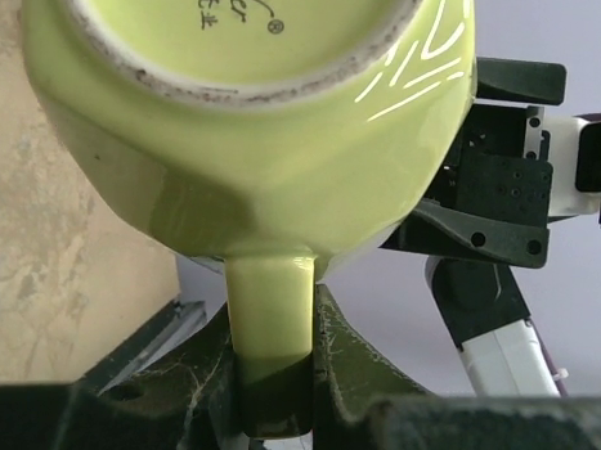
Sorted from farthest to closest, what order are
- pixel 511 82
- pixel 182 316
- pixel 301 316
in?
1. pixel 182 316
2. pixel 511 82
3. pixel 301 316

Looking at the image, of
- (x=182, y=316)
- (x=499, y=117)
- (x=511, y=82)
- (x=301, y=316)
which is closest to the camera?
(x=301, y=316)

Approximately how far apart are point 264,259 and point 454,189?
21.0 cm

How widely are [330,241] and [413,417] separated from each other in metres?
0.054

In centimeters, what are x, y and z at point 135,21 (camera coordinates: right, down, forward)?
(-2.3, -2.9, 7.0)

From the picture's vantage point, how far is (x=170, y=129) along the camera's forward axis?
0.069 meters

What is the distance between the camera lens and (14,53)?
1.291 ft

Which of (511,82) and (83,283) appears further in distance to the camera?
(83,283)

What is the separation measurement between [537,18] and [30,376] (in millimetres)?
638

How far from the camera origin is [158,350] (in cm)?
59.6

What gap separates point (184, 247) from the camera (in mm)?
91

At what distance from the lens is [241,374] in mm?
83

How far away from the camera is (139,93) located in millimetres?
68

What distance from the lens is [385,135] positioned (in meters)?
0.075

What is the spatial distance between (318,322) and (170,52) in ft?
0.214

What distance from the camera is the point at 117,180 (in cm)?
8.1

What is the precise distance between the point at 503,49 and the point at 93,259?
0.520 m

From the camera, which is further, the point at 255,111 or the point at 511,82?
the point at 511,82

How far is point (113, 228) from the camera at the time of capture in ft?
1.706

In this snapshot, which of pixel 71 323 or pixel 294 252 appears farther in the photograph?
pixel 71 323

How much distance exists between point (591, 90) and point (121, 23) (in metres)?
0.653

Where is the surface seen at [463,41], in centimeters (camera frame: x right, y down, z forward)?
(2.5, -2.8, 7.6)

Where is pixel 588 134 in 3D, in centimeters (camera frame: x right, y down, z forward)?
(16.1, -5.1, 27.3)
